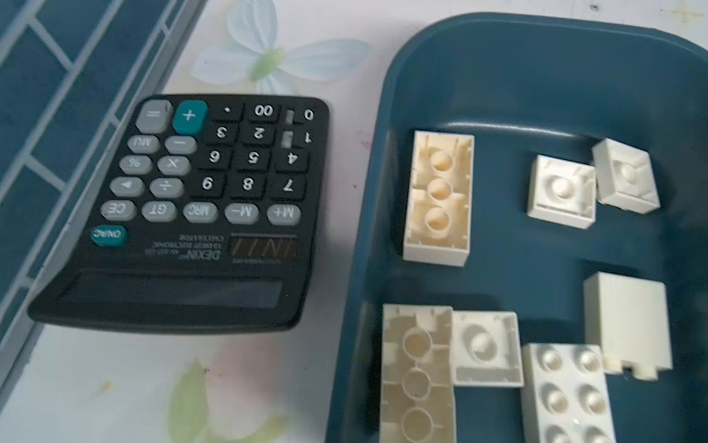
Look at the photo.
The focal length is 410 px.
The surface at 652,371 — depth? (Unit: centimetres)
Approximately 18.0 cm.
Estimate the camera's range to the surface at 354,347. (Unit: centimetres)
Approximately 13.9 cm.
Measure the straight-line distance from the black calculator seen at 208,208 to the long white lego seen at 571,416. (Unit: centimetres)
Approximately 19.0 cm.
How much more distant from the viewpoint is the surface at 314,204 than the long white lego seen at 571,416? (Unit: centimetres)
Approximately 4.8 cm.
In terms of depth, which comes first from the camera: the surface at 230,327 or the black calculator seen at 208,208?
The surface at 230,327.
How far would I have to move to get from the surface at 230,327 to the surface at 354,347 in a straight line? (Unit: centimetres)
Approximately 5.9 cm.
Seen from the camera, which is farther off, the surface at 544,158 or the surface at 706,419?
The surface at 544,158.
How far away from the viewer does the surface at 557,426 sit? (Unit: centimetres)
Approximately 16.3 cm.
